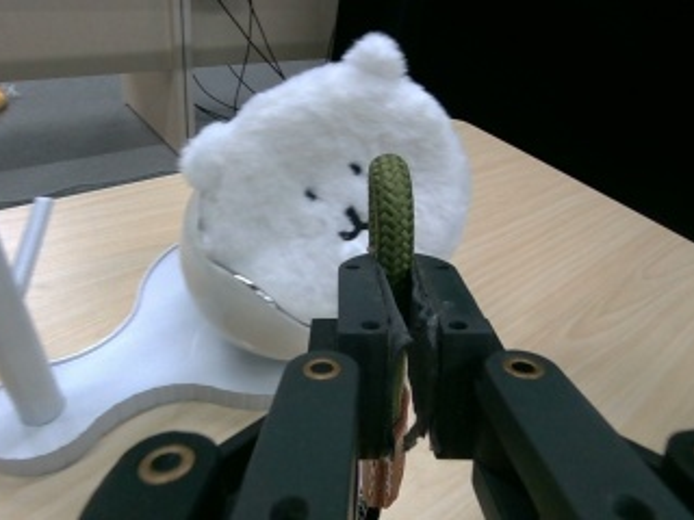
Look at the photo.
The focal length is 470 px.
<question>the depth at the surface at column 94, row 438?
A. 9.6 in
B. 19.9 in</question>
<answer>A. 9.6 in</answer>
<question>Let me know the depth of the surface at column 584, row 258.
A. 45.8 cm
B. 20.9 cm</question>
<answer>A. 45.8 cm</answer>
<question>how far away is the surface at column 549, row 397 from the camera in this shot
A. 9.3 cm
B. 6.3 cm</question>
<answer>B. 6.3 cm</answer>
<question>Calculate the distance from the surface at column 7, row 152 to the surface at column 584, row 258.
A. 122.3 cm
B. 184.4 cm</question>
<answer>B. 184.4 cm</answer>
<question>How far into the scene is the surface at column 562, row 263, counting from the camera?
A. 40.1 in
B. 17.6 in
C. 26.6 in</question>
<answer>B. 17.6 in</answer>
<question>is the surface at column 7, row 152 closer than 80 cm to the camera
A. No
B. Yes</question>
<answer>A. No</answer>
